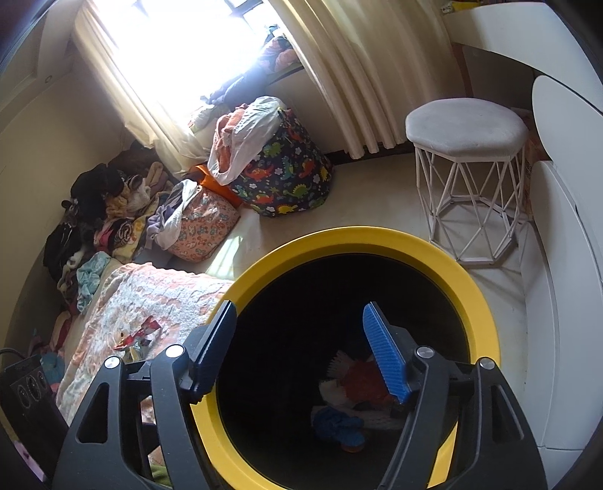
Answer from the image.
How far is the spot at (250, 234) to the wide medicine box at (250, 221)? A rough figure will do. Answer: Not in view.
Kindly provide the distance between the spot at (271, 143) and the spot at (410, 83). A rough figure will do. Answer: Approx. 27 inches.
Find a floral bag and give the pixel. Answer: (203, 230)
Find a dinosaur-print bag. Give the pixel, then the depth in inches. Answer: (286, 173), 41 inches
